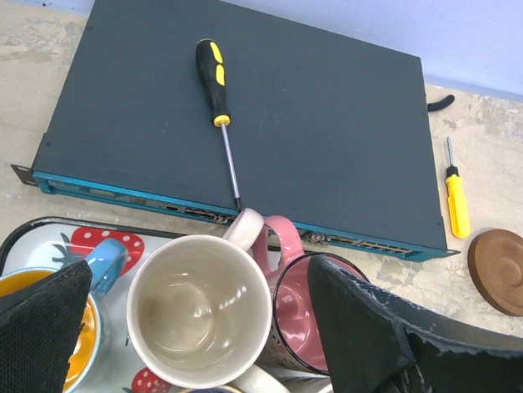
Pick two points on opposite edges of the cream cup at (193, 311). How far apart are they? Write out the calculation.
Actual size ≈ 9.0 cm
Opposite edges: (127, 311), (271, 311)
Size in the image = 271 − 127 = 144 px
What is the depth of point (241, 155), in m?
0.38
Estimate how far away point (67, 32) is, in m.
0.45
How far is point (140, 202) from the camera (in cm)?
36.0
